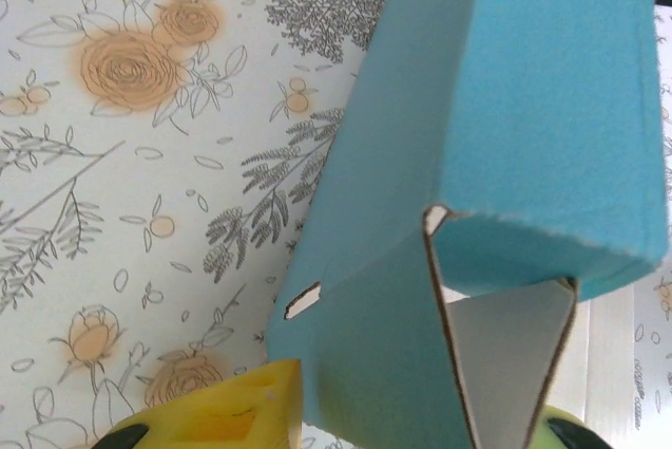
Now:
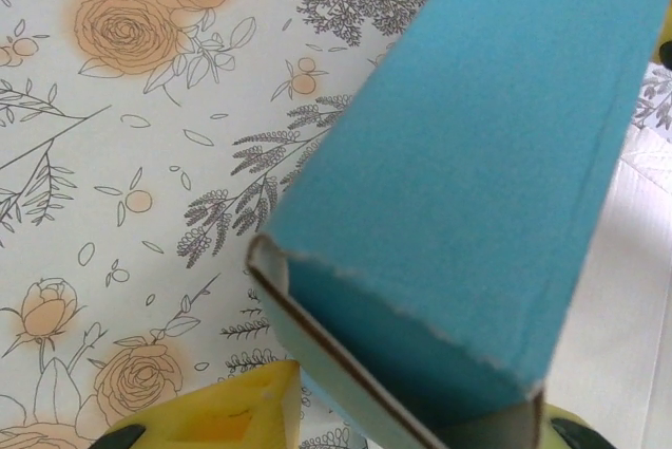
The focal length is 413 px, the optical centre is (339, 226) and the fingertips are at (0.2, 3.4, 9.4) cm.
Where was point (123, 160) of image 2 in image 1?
[143, 190]
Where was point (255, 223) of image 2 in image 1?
[271, 235]
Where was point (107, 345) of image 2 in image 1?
[151, 362]
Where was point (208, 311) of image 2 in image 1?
[239, 320]
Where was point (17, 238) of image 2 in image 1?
[55, 272]
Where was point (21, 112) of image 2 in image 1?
[43, 156]
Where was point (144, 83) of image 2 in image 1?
[151, 117]
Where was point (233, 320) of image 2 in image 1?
[264, 326]
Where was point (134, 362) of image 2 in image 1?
[178, 375]
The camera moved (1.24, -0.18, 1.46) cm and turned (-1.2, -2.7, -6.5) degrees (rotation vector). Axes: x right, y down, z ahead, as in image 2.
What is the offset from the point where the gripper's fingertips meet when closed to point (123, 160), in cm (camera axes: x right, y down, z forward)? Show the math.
In image 1: (143, 190)
Lens distortion: small
With the camera's turn undone = (143, 190) rotated by (1.2, 2.7, 6.5) degrees = (172, 162)
Shift in x = 172 - 123 = 49 px
Pixels from centre = 172 - 339 = -167 px
Depth = (focal length * move right - pixels from centre * move ahead) / shift = (413 * 1.24 - (-167) * 1.46) / 49 = (512.12 - (-243.82)) / 49 = 755.94 / 49 = 15.4 cm
Right of the camera = (x - centre x) * depth / focal length = (123 - 339) * 15.4 / 413 = -8.1 cm
Down from the camera = (y - centre y) * depth / focal length = (160 - 226) * 15.4 / 413 = -2.5 cm
From the fingertips = (right, down, depth) - fingertips = (-8.1, -2.5, 15.4) - (0.2, 3.4, 9.4) = (-8.3, -5.9, 6.0) cm
Would the fingertips close on that exact spot? no
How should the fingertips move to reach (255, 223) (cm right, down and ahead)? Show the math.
In image 1: (271, 235)
Lens distortion: small
With the camera's turn undone = (271, 235) rotated by (1.2, 2.7, 6.5) degrees = (291, 220)
Shift in x = 291 - 255 = 36 px
Pixels from centre = 291 - 339 = -48 px
Depth = (focal length * move right - pixels from centre * move ahead) / shift = (413 * 1.24 - (-48) * 1.46) / 36 = (512.12 - (-70.08)) / 36 = 582.2 / 36 = 16.2 cm
Right of the camera = (x - centre x) * depth / focal length = (255 - 339) * 16.2 / 413 = -3.3 cm
Down from the camera = (y - centre y) * depth / focal length = (223 - 226) * 16.2 / 413 = -0.1 cm
From the fingertips = (right, down, depth) - fingertips = (-3.3, -0.1, 16.2) - (0.2, 3.4, 9.4) = (-3.5, -3.5, 6.8) cm
Would the fingertips close on that exact spot? no
